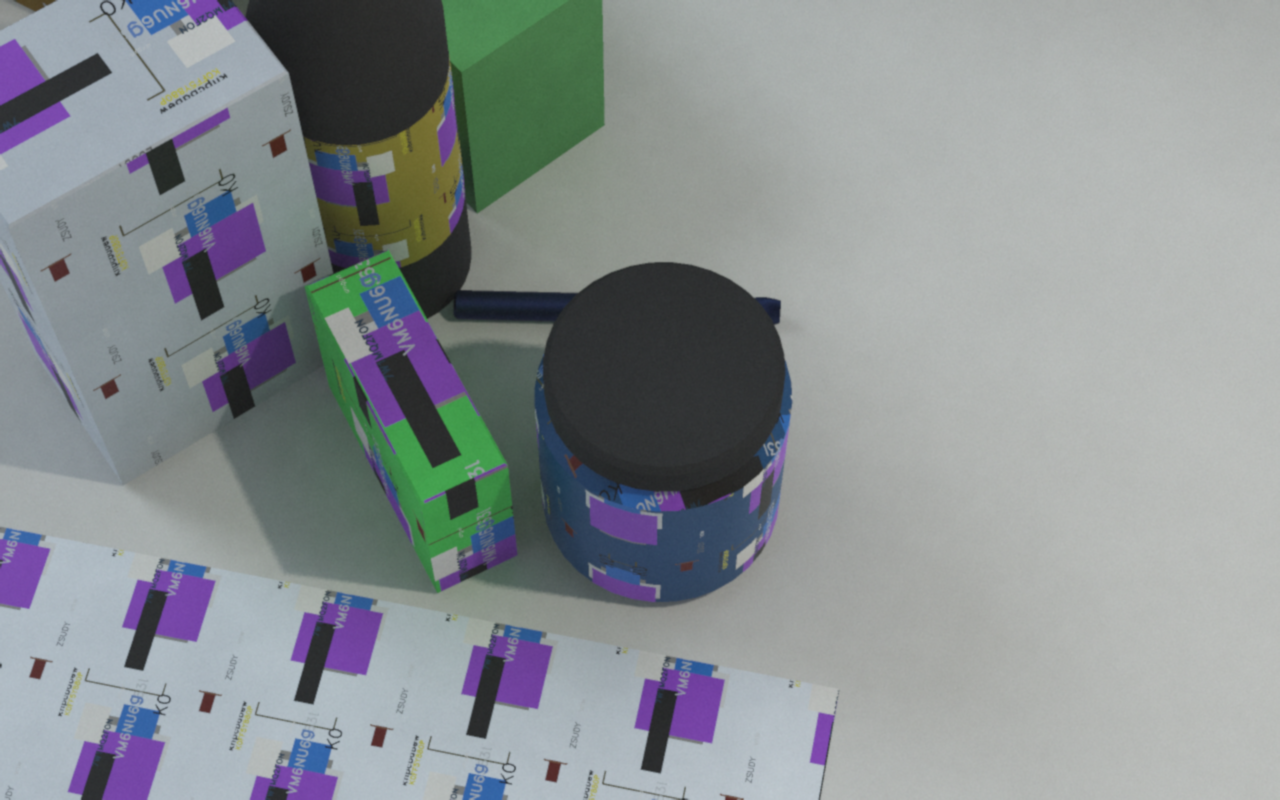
Query: Estimate depth: the jar at x=662, y=430. Tell me briefly.
Result: That's 690 millimetres.
Query: Tell me the distance from the camera to the surface at x=241, y=4. Tell me briefly.
Result: Maybe 880 millimetres.
Query: What's the camera depth reading for the box at x=414, y=420? Tell me briefly.
Result: 721 millimetres from the camera.
Query: What's the camera's distance to the surface at x=202, y=202? Tell me briefly.
Result: Depth: 689 millimetres.
